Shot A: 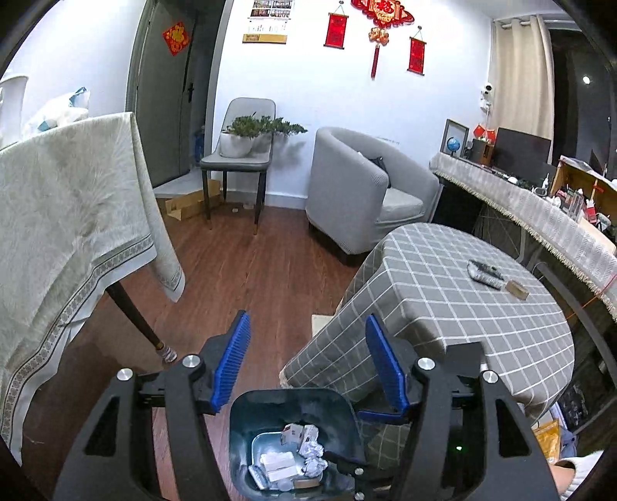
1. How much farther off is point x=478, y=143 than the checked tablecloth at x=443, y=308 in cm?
Approximately 110.9 cm.
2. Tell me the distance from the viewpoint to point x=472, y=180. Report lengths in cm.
Approximately 118.8 cm.
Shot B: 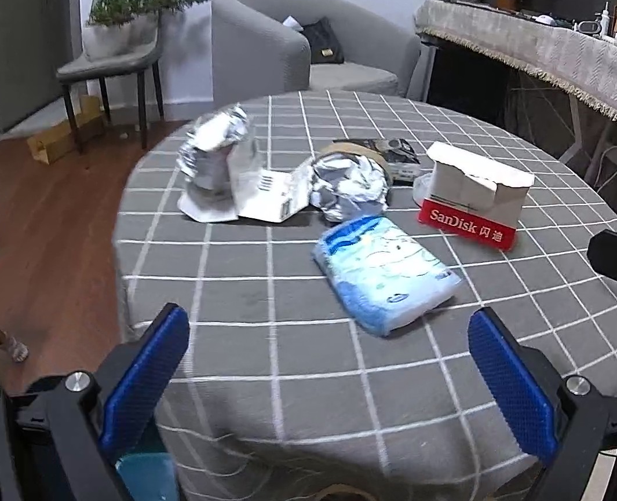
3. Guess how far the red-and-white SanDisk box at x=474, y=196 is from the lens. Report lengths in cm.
Approximately 24.1 cm.
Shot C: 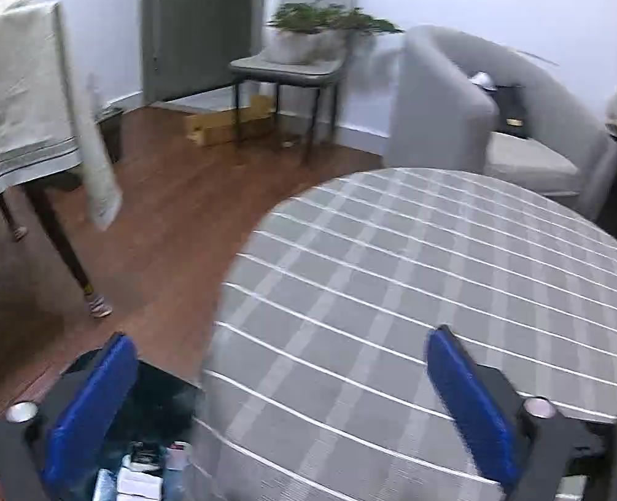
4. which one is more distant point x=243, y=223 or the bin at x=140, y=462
Point x=243, y=223.
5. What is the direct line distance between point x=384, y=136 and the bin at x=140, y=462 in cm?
Approximately 162.4 cm.
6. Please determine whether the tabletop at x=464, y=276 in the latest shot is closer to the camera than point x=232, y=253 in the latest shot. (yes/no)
Yes.
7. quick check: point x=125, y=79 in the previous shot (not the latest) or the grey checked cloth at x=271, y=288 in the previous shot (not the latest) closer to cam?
The grey checked cloth at x=271, y=288 in the previous shot (not the latest).
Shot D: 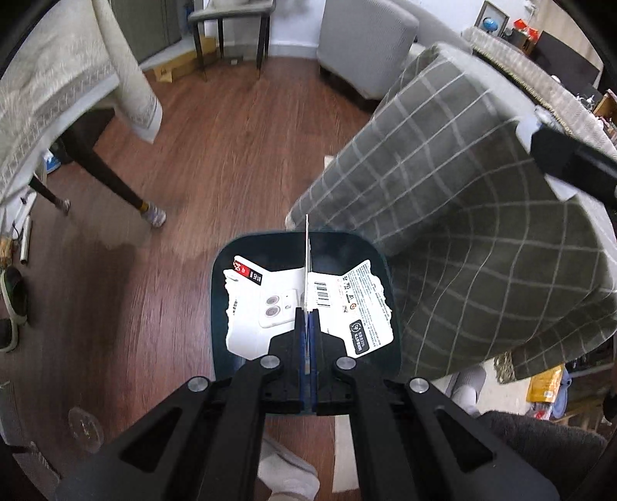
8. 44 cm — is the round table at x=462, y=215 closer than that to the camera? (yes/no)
Yes.
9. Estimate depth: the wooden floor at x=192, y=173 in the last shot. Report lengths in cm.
Approximately 67.3 cm.
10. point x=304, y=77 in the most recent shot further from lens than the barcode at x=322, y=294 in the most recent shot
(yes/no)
Yes.
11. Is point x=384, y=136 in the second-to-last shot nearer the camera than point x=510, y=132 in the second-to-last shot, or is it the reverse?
Point x=510, y=132 in the second-to-last shot.
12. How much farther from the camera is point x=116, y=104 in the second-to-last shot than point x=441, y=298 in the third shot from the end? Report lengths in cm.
177.8 cm.
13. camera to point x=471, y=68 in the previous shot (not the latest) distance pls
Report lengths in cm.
Approximately 127.1 cm.
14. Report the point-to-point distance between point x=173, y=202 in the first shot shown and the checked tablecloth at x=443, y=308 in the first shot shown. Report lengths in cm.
Approximately 172.9 cm.
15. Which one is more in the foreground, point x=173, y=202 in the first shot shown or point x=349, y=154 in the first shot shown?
Point x=349, y=154 in the first shot shown.
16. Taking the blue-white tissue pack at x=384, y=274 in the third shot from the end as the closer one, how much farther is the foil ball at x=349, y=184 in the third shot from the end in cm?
Approximately 3.4 cm.
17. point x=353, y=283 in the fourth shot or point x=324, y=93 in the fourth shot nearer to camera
Point x=353, y=283 in the fourth shot.
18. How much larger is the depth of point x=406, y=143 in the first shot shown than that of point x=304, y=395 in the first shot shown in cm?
Approximately 115.6 cm.
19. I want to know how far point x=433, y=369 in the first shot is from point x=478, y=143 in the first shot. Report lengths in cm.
Approximately 210.9 cm.
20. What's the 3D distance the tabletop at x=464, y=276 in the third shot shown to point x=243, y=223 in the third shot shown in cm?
Approximately 99.7 cm.
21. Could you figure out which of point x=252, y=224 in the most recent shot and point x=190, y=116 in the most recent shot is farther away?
Point x=190, y=116 in the most recent shot.
